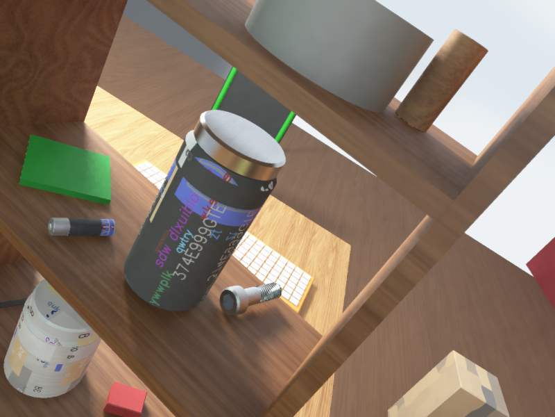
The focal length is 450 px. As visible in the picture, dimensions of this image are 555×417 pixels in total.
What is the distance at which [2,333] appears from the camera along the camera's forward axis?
1.645 ft

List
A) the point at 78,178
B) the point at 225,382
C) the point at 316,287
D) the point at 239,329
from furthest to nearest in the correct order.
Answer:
the point at 316,287 > the point at 78,178 > the point at 239,329 > the point at 225,382

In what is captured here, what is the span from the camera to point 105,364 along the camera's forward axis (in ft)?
1.756

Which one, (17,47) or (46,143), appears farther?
(46,143)

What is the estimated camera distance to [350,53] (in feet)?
0.746

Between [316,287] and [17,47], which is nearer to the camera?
[17,47]

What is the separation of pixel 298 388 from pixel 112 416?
334mm

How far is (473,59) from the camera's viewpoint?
264 mm

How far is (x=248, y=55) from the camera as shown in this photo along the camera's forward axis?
22.0cm

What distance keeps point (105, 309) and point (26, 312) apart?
15.7cm

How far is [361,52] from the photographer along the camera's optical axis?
22.8 cm

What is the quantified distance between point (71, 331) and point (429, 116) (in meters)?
0.364

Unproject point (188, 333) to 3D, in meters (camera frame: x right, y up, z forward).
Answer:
(-0.069, -0.098, 0.349)

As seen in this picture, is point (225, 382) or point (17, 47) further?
point (17, 47)

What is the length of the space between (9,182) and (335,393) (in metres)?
1.936

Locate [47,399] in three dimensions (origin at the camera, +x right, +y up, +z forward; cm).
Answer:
(-24.2, -20.1, 47.1)

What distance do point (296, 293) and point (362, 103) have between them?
629mm

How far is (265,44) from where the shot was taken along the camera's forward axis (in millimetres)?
240

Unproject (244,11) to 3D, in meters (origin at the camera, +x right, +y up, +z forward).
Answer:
(-0.022, 0.133, 0.303)

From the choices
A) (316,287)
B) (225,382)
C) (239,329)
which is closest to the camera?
(225,382)

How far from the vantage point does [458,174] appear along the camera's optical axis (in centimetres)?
24.3

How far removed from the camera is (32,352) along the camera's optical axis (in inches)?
16.92

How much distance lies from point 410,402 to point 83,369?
1.838 meters
